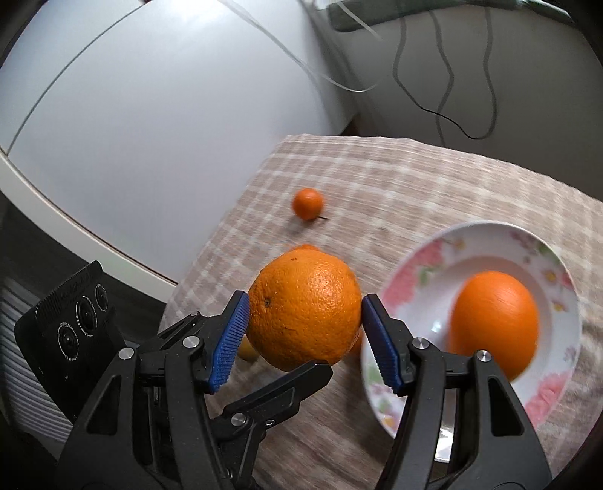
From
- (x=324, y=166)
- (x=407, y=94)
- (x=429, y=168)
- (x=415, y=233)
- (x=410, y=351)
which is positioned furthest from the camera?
(x=407, y=94)

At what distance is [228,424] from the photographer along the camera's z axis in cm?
7.0

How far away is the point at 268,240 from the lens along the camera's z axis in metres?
0.297

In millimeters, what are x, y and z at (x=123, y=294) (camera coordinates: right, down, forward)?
(-332, 103, 324)

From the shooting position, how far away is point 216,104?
32.8 centimetres

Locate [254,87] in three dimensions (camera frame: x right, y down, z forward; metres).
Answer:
(-0.091, -0.282, 0.362)

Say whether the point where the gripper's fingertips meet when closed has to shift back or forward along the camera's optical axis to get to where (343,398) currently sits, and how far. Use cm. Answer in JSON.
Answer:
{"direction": "forward", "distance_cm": 2.8}

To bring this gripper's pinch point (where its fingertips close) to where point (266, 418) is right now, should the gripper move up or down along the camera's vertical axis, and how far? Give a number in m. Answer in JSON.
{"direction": "down", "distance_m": 0.039}

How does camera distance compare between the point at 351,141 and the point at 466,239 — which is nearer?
the point at 466,239

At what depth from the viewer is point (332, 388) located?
16.5cm

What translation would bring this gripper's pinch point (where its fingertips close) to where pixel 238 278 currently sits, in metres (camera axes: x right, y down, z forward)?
(-0.083, 0.015, 0.157)

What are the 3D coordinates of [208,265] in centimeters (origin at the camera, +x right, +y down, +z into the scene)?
(-14.3, 4.2, 33.2)

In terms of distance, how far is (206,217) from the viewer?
386mm

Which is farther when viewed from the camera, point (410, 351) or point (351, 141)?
point (351, 141)

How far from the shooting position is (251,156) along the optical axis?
412mm

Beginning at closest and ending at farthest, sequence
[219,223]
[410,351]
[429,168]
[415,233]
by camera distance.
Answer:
[410,351], [415,233], [429,168], [219,223]

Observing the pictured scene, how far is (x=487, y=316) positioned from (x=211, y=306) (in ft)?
0.980

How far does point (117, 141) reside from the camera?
0.768 feet

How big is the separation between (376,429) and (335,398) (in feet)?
0.149

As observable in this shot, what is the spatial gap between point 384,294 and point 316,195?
142 mm

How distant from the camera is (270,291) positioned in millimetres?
119

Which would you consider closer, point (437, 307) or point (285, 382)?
point (285, 382)

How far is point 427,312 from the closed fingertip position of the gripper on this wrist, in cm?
10.1

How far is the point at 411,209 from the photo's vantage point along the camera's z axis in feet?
0.719

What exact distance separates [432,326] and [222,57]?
0.474 meters

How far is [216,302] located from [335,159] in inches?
10.03

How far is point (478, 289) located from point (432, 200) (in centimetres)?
13.1
